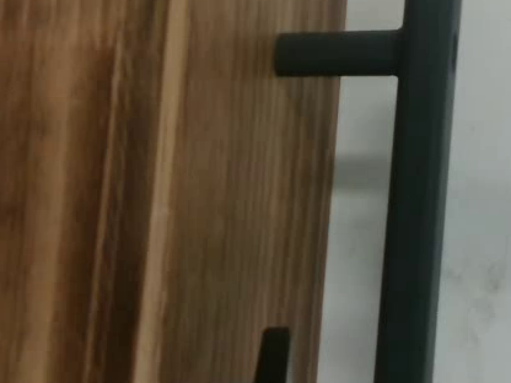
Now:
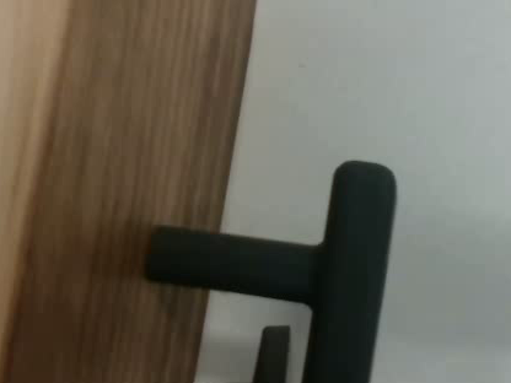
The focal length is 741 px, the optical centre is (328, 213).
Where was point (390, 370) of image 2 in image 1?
out of view
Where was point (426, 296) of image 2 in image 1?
out of view
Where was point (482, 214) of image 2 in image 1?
out of view
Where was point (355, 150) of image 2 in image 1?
out of view
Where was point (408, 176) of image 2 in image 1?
out of view
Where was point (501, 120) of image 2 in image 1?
out of view
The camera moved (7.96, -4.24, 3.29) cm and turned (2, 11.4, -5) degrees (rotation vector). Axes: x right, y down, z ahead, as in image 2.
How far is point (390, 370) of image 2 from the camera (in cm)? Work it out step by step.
Same point in image 1: out of view, so can't triangulate
Depth by eye ≈ 23.3 cm
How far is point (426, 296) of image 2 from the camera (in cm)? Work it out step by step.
Same point in image 1: out of view, so can't triangulate
Depth by eye ≈ 23.4 cm
